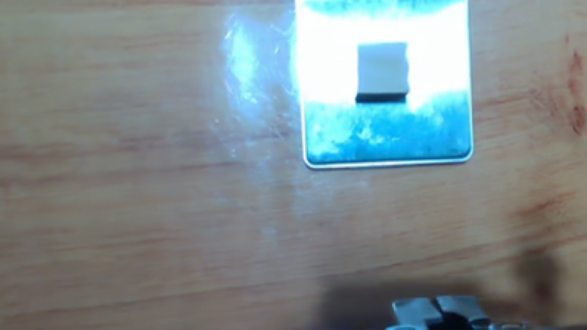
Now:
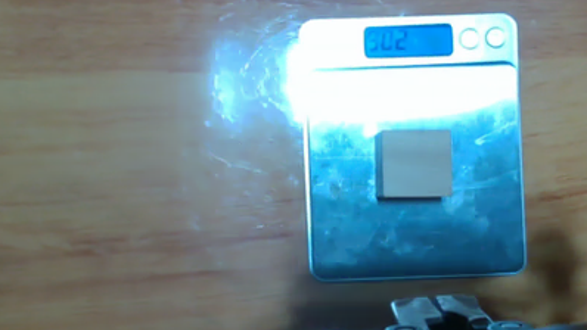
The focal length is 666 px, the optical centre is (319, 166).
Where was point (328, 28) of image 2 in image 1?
out of view
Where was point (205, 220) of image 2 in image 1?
[223, 122]
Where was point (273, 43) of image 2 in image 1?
out of view
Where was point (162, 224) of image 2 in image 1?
[190, 125]
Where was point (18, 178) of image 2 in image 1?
[77, 90]
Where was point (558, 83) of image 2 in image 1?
[501, 10]
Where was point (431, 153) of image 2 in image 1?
[395, 61]
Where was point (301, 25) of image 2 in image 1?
out of view
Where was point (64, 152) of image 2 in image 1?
[112, 69]
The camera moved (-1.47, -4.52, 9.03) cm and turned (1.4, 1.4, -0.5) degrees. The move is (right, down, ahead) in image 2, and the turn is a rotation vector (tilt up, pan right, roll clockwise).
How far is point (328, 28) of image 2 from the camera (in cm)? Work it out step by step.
Match in image 1: out of view, so can't triangulate
Depth ~ 32.4 cm
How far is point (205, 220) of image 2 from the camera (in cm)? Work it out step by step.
Match in image 1: (223, 122)
Lens distortion: small
Corrected for the turn = (223, 122) rotated by (-1.4, -1.4, 0.5) degrees = (207, 137)
Disparity in y = 137 - 220 = -83 px
Pixels from centre = 137 - 166 = -29 px
Depth = (focal length * move down - pixels from centre * move ahead) / disparity = (666 * (-4.52) - (-29) * 9.03) / (-83) = (-3010.32 - (-261.87)) / (-83) = -2748.45 / (-83) = 33.1 cm
